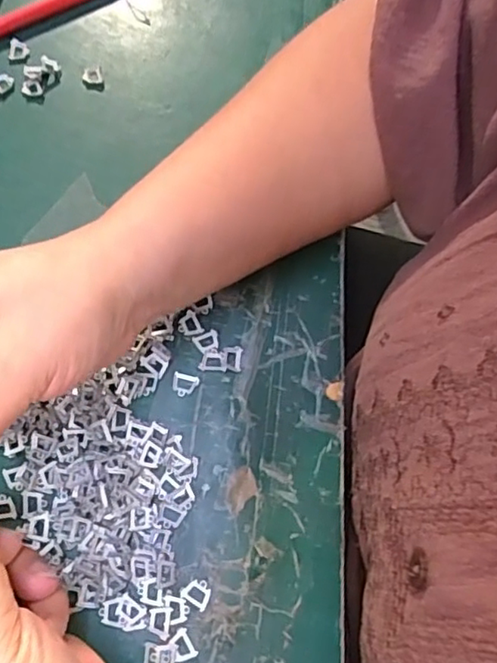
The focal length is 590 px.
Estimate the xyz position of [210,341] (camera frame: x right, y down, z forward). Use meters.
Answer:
(-0.020, 0.006, 0.299)

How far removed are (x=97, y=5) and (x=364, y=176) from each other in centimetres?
21.2

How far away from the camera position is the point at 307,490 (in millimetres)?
279

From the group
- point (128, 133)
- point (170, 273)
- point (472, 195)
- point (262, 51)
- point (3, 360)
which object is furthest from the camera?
point (262, 51)

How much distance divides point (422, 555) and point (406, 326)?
0.298 feet

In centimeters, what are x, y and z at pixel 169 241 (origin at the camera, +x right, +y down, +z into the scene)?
(-3.1, -3.4, 22.8)

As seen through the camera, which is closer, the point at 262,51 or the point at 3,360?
the point at 3,360

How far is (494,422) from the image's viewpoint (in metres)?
0.201

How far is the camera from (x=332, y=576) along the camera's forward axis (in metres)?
0.264

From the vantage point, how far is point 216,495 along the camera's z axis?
0.272 meters

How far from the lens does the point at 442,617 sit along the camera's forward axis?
0.193 m

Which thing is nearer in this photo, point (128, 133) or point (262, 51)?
point (128, 133)

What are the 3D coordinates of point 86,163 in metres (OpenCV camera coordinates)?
(-0.092, -0.093, 0.333)

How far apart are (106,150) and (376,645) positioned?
0.280 metres

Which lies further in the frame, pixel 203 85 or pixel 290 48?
pixel 203 85

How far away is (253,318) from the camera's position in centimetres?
30.9

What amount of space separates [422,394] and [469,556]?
61 millimetres

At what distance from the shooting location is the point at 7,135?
334 millimetres

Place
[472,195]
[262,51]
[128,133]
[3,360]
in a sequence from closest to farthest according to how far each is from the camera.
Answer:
[3,360] → [472,195] → [128,133] → [262,51]

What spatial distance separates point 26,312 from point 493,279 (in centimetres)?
16.2

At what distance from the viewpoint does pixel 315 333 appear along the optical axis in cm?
31.1

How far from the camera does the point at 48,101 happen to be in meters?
0.345
